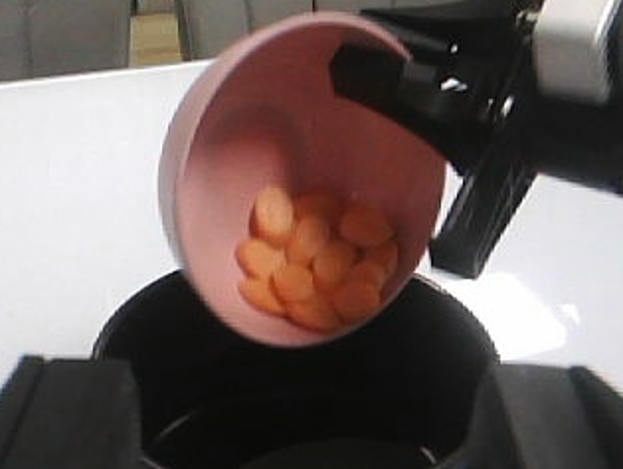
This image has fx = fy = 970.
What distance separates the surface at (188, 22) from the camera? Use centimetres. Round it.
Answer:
The depth is 127 centimetres.
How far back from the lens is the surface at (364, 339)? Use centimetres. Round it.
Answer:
It's roughly 48 centimetres from the lens.
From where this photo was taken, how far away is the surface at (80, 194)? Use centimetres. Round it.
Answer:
Roughly 71 centimetres from the viewpoint.
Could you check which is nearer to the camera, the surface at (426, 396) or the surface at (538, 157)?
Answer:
That would be the surface at (538, 157).
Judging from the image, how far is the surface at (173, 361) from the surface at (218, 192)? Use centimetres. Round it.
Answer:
I get 11 centimetres.
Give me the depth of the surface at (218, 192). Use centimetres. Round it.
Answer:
Maybe 39 centimetres.
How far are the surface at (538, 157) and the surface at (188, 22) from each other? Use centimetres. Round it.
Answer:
It's about 99 centimetres.
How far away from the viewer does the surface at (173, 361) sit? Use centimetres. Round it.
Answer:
Approximately 47 centimetres.
